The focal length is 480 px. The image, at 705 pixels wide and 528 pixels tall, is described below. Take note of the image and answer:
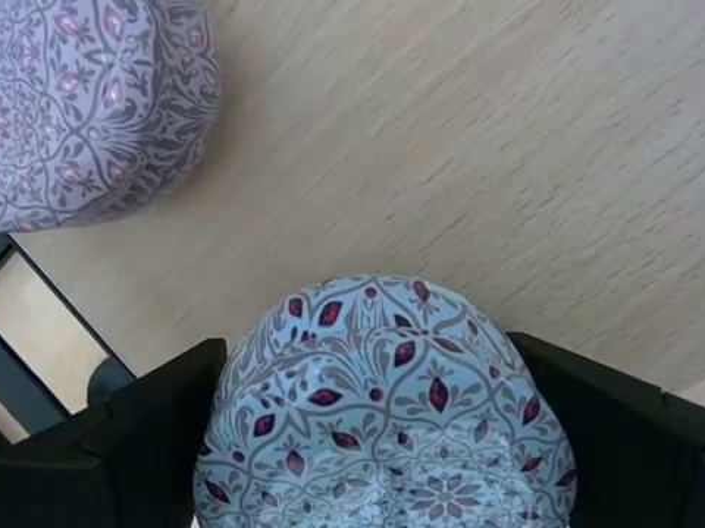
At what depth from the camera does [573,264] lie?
104 millimetres

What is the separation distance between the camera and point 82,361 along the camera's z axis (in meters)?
0.30

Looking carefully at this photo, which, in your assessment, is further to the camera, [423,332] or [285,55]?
[285,55]

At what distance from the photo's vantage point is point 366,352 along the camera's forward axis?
0.07 meters

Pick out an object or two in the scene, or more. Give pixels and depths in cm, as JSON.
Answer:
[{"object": "tin", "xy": [387, 396], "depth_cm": 7.0}]

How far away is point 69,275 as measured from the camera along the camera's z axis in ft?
0.39

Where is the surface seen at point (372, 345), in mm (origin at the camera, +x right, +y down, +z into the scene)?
(3, 12, 71)

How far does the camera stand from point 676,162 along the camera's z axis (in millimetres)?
97

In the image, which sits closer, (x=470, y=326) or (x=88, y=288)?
(x=470, y=326)

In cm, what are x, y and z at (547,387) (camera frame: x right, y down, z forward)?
(3.6, 2.3, 9.1)

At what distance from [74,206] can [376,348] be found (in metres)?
0.06

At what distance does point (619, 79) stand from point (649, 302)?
0.150ft

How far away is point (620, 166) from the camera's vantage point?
0.323ft

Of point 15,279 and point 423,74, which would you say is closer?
point 423,74

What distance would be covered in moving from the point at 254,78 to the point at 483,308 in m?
0.07

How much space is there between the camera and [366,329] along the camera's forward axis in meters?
0.07

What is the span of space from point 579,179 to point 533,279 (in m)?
0.02

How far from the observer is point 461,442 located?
7.2cm
